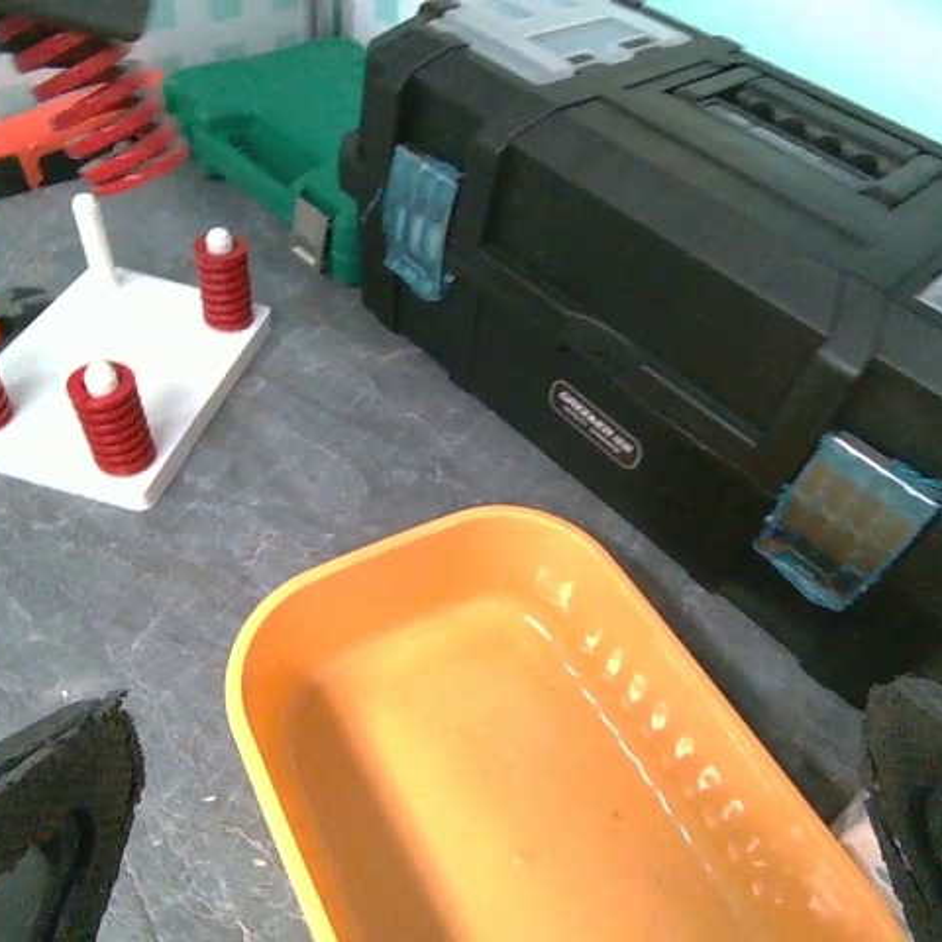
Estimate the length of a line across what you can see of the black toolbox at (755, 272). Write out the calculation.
Real size ≈ 23.6 cm
Endpoints: (621, 512), (849, 104)
Apparent size = √((849 - 621)² + (512 - 104)²) = 467 px
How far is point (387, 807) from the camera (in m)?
0.30
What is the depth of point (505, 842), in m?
0.30
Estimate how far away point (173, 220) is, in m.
0.54
